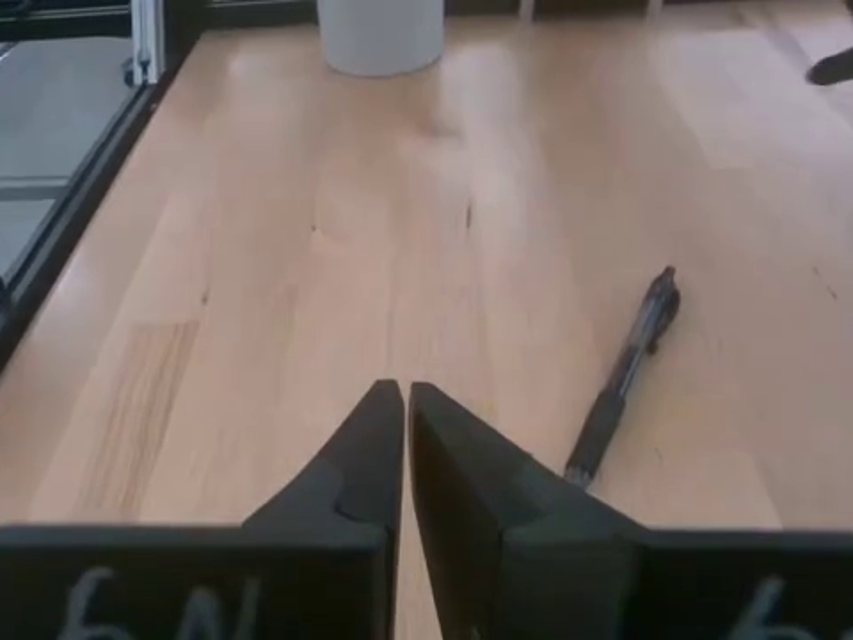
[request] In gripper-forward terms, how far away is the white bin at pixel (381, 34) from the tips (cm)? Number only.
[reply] 38.6
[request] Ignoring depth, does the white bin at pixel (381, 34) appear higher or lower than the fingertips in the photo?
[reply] higher
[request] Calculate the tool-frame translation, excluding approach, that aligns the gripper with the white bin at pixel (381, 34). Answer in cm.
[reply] 0.9 right, then 10.6 up
